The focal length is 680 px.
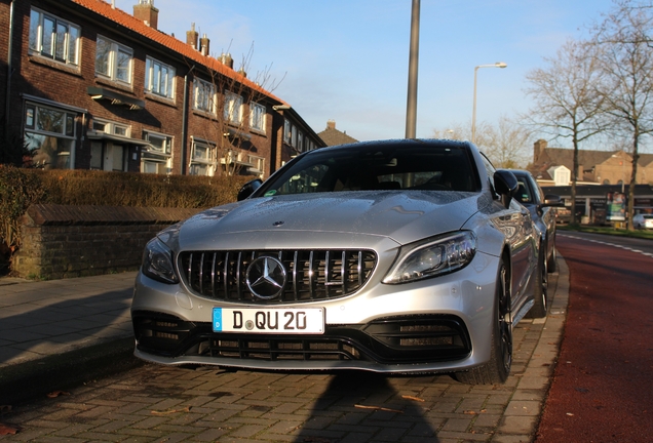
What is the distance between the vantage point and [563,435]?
10.8 ft

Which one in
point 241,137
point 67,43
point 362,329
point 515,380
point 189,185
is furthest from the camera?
point 241,137

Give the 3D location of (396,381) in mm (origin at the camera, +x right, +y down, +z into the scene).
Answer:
(453, 1036, 4398)

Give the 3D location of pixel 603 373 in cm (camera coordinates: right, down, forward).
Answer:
(189, 104, 466)

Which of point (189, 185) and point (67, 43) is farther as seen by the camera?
point (67, 43)

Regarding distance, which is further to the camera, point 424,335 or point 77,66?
point 77,66

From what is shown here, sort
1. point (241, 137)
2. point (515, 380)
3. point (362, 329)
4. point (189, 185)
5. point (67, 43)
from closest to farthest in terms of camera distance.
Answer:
point (362, 329) < point (515, 380) < point (189, 185) < point (67, 43) < point (241, 137)

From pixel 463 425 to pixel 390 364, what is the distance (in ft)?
1.56

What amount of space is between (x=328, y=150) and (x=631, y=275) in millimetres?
8574

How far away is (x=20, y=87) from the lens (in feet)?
61.7

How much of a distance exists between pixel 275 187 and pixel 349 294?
2133 millimetres

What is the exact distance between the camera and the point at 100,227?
9.13m

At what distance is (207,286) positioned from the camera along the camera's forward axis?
3.78 meters

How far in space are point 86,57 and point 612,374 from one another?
20.6 meters

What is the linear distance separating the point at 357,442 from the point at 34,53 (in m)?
19.1

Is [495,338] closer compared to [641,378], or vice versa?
[495,338]

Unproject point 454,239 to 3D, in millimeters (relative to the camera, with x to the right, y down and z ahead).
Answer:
(690, 97, 3684)

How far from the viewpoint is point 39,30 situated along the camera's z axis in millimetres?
19594

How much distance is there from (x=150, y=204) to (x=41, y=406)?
721 centimetres

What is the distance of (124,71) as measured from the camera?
24.2 metres

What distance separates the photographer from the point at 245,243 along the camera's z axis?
3750 mm

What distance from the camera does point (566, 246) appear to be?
72.8 ft

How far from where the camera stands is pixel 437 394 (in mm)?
4094
